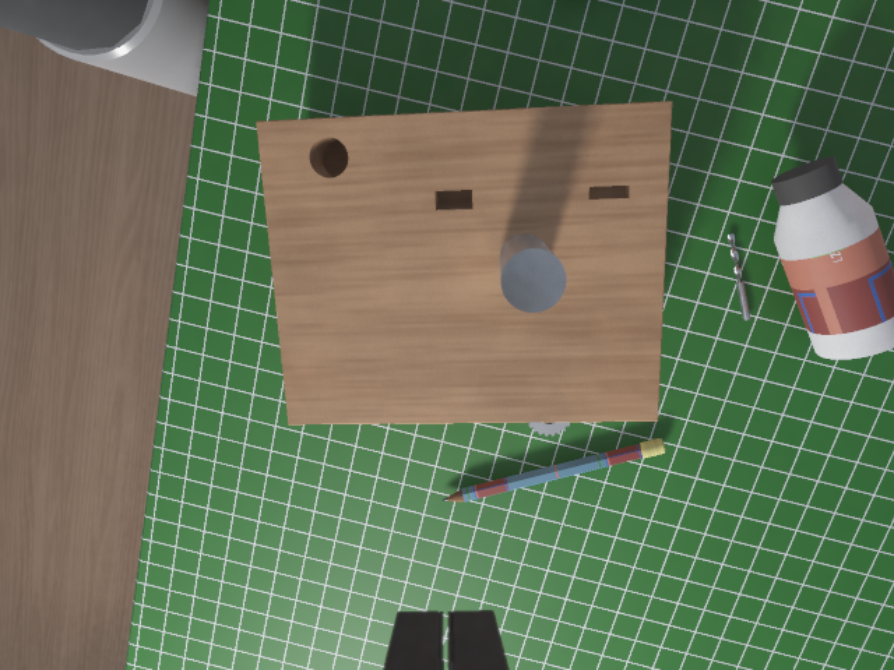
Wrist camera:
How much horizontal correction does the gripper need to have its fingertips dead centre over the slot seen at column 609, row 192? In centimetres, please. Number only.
11
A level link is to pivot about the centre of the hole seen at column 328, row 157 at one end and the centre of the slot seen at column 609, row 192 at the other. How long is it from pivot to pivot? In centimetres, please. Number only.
13
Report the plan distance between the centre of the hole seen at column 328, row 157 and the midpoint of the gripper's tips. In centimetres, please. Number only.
13
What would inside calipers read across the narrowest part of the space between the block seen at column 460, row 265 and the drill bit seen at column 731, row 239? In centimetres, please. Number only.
5
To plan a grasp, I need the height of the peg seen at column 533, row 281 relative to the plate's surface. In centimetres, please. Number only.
7
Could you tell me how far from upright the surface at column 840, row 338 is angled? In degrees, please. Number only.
44
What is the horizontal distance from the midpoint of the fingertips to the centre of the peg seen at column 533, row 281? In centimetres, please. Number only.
7
